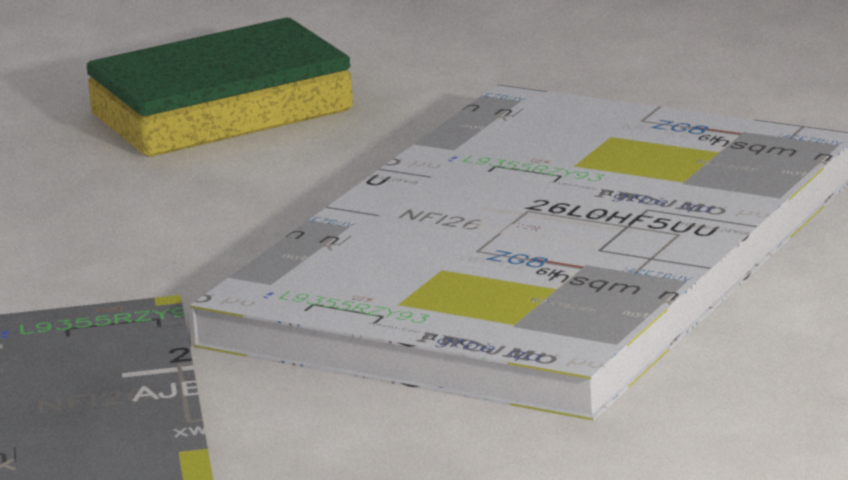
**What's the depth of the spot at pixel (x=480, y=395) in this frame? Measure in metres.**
1.19m

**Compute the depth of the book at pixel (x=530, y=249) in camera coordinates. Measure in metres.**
1.26m

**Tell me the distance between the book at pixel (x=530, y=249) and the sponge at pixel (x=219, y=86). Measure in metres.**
0.21m

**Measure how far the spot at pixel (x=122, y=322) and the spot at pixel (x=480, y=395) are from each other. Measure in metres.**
0.14m

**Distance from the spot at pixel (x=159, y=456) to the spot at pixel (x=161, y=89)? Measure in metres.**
0.31m

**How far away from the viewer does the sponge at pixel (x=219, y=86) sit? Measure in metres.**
1.41m

